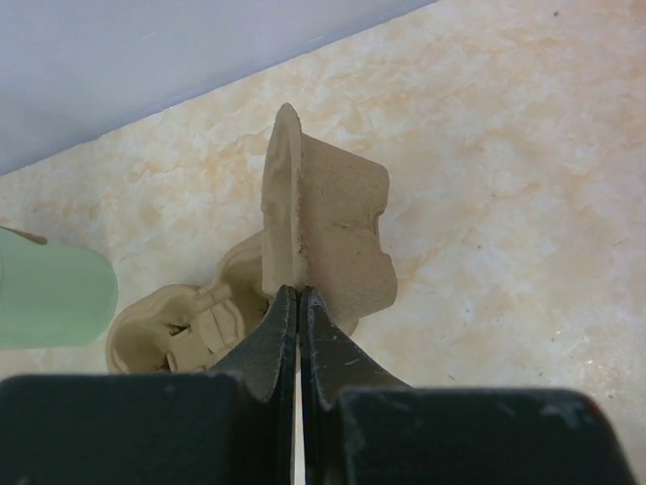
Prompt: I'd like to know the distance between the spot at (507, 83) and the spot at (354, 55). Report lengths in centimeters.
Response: About 14.7 centimeters, straight-line.

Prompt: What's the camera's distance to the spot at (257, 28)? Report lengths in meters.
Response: Around 0.415 meters.

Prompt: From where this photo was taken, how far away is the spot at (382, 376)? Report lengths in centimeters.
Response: Somewhere near 7.7 centimeters.

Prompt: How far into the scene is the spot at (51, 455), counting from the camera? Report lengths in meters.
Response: Depth: 0.029 meters.

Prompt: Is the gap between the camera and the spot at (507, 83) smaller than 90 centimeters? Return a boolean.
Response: True

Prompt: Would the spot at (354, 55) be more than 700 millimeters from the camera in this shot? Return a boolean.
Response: False

